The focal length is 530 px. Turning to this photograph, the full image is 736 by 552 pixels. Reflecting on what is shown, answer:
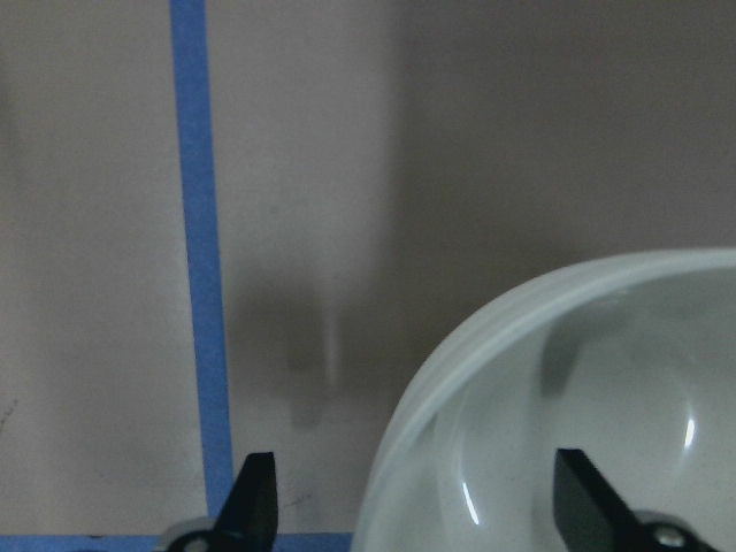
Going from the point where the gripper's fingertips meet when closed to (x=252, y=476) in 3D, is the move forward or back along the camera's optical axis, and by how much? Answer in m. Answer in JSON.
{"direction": "back", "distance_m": 0.026}

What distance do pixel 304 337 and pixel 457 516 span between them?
0.083 meters

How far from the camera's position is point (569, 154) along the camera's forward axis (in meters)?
0.166

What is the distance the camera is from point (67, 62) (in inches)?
6.07

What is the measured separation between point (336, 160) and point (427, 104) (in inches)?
1.27

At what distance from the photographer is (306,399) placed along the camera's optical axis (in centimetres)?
18.2

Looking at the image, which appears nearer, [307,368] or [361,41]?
[361,41]

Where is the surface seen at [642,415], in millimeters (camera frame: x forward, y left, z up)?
(188, -96, -49)

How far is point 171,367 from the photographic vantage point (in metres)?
0.177

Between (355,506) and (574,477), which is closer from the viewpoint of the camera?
(574,477)

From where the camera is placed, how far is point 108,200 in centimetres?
16.4

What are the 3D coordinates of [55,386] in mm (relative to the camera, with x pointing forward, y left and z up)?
(177, 105, -36)

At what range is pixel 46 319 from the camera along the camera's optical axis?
0.172 metres

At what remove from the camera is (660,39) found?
160mm

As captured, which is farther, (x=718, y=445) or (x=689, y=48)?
(x=718, y=445)

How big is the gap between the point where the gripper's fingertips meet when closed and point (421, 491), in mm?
22

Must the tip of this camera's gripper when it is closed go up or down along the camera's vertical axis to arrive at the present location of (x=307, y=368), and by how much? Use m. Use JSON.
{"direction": "up", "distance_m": 0.027}

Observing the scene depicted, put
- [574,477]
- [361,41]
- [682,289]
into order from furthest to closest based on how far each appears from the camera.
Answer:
1. [682,289]
2. [361,41]
3. [574,477]

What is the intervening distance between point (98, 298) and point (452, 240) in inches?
4.53

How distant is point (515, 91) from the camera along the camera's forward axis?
0.530ft

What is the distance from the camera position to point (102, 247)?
16.7cm

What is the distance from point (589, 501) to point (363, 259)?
0.092m

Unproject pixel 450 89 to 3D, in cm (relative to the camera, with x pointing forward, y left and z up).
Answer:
(16.1, -2.4, 5.7)

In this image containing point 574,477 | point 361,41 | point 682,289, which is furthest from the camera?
point 682,289

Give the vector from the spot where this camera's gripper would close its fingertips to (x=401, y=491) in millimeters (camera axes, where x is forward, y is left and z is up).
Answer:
(9, 3, -10)

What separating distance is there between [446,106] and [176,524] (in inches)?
6.72

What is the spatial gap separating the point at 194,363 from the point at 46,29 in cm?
10.9
